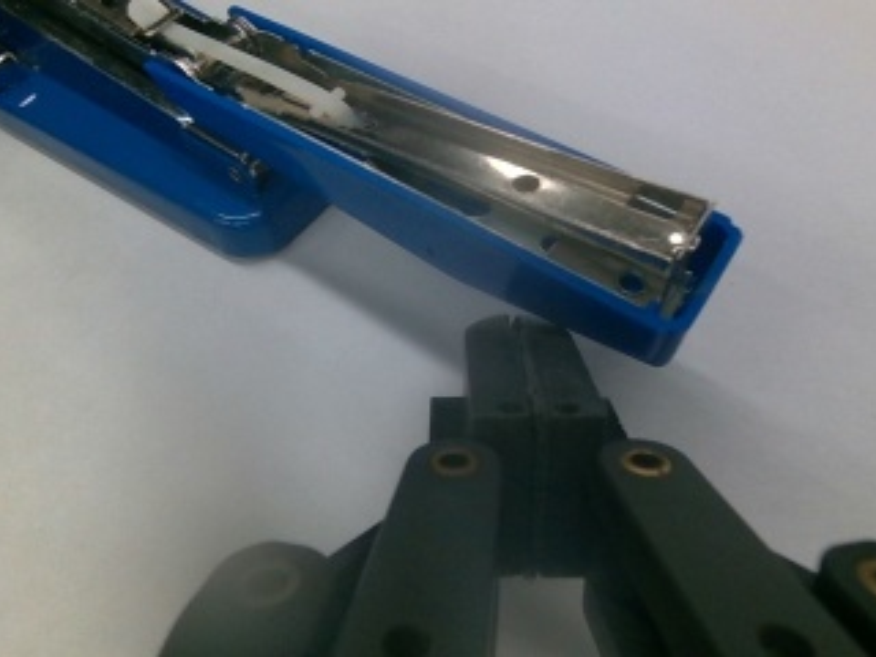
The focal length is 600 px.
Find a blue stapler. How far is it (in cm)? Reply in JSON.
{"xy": [239, 127], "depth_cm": 11.4}
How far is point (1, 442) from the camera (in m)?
0.111
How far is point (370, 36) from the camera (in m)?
0.173
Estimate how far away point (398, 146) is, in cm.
10.3
